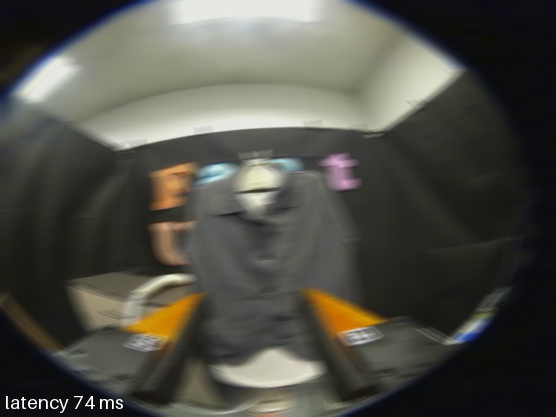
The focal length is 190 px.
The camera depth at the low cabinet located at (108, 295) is 14.6 inches.
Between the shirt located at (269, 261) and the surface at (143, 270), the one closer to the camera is the shirt located at (269, 261).
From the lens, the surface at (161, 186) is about 46.1 inches away.
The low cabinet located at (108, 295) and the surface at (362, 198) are 58.1 inches apart.
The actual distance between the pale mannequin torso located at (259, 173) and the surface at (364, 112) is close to 103.6 inches.
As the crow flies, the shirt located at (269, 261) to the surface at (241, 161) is 39.0 inches.
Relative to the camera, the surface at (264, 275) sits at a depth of 17.7 inches.
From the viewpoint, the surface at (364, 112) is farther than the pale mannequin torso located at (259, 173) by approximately 65.7 inches.
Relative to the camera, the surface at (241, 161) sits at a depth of 49.8 inches.
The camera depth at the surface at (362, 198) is 47.6 inches.
